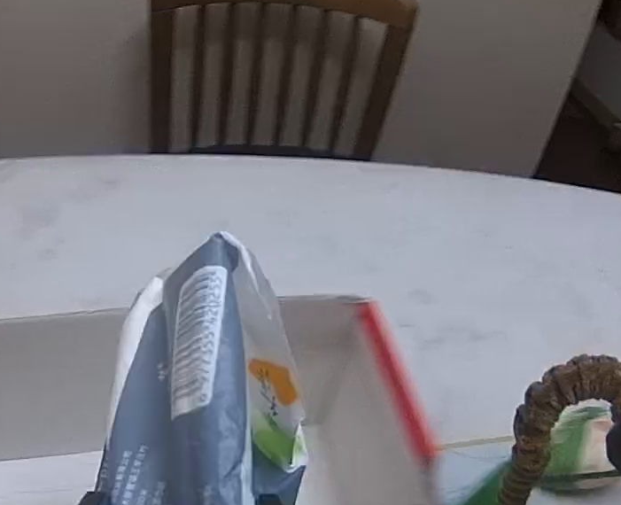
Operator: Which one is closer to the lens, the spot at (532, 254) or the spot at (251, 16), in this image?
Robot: the spot at (532, 254)
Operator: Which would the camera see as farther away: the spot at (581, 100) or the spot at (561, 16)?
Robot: the spot at (581, 100)
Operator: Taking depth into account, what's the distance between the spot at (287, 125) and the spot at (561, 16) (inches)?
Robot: 27 inches
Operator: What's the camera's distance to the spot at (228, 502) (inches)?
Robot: 5 inches
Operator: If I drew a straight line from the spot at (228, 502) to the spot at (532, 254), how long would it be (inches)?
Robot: 20 inches
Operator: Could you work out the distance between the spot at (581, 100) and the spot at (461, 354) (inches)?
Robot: 112 inches
